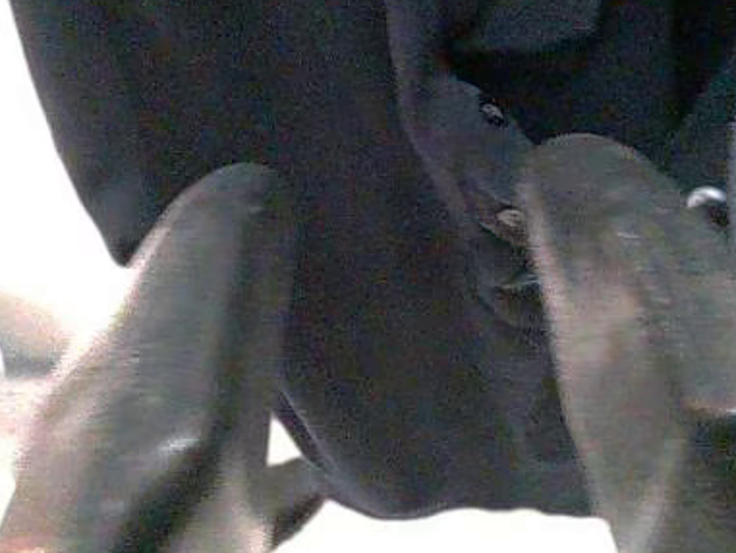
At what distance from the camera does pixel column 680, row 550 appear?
0.064 meters

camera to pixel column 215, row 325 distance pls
0.067 meters

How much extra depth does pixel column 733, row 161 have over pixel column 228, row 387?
0.071 meters

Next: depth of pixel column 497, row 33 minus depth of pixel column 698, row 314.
0.098 meters

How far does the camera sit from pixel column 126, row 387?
0.062 meters

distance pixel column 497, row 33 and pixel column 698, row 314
0.112 meters

